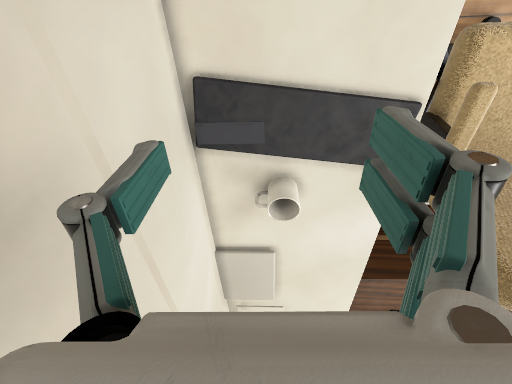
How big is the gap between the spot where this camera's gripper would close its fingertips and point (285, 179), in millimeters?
632

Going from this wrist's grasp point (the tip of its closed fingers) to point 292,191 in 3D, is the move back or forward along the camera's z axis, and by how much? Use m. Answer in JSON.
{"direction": "forward", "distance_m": 0.593}

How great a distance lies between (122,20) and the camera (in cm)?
37.8

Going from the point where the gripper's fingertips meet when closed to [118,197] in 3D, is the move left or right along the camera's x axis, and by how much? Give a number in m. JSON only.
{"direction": "left", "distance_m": 0.053}

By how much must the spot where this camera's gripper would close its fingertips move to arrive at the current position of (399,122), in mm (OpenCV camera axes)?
(52, -13, -24)

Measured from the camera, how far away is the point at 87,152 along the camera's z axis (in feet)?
0.997

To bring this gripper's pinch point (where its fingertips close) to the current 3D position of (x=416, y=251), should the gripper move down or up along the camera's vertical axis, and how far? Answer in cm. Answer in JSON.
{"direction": "down", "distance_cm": 3.7}

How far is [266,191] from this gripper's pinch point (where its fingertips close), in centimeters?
64.9

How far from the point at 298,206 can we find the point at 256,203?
115 millimetres

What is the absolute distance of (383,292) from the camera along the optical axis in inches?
47.20

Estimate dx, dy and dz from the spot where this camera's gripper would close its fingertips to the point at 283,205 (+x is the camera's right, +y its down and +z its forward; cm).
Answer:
(7.6, 5.4, 66.6)

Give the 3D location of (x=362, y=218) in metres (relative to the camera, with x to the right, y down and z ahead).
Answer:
(0.342, 0.085, 0.866)

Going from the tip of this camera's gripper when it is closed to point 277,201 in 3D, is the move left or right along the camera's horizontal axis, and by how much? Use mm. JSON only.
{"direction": "right", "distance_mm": 59}

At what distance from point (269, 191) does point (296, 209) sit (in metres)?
0.090

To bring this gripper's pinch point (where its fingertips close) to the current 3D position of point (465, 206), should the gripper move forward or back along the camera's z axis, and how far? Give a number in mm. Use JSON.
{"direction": "back", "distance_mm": 66}

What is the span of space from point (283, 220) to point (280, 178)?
11.8cm

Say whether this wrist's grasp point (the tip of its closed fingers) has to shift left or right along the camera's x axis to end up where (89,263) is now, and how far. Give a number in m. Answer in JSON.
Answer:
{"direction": "left", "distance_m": 0.048}

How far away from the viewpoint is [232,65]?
0.583 meters

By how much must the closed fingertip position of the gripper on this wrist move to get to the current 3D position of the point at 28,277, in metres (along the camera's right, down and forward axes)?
(-0.198, 0.087, 0.100)

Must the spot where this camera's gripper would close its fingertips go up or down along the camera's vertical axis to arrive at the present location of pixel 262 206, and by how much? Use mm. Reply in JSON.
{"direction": "down", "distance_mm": 54}
